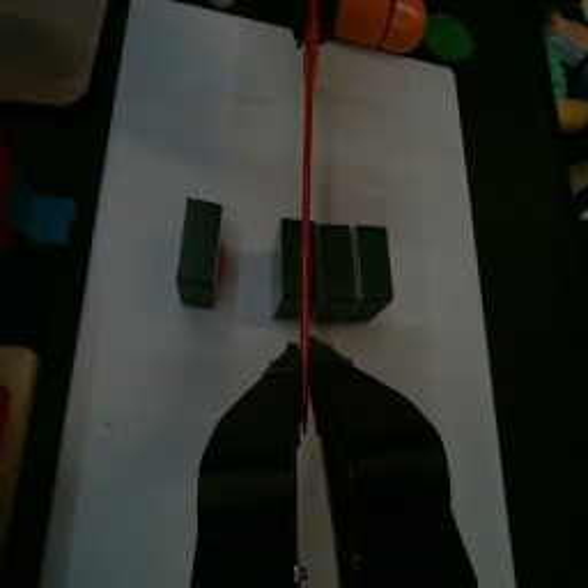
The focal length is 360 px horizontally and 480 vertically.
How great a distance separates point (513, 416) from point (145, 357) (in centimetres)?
21.3

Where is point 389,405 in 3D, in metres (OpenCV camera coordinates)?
(0.023, 0.020, 0.087)

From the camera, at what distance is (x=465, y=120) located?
10.66 inches

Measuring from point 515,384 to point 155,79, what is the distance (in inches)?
10.80

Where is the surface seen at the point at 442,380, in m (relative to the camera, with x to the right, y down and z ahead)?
(0.086, 0.037, 0.207)

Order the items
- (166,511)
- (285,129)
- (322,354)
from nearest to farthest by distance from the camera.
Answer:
(322,354)
(166,511)
(285,129)

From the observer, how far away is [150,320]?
194 millimetres

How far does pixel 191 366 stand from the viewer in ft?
0.625

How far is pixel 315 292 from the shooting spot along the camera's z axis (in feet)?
0.567

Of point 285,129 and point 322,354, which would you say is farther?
point 285,129

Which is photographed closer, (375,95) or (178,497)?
(178,497)

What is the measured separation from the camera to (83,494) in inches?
6.43

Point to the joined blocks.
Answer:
(334, 269)

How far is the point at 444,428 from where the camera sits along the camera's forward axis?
0.657 ft

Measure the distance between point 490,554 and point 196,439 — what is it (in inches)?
6.35

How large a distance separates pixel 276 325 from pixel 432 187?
133mm

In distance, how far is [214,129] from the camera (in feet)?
0.762

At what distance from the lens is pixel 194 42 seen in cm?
24.6
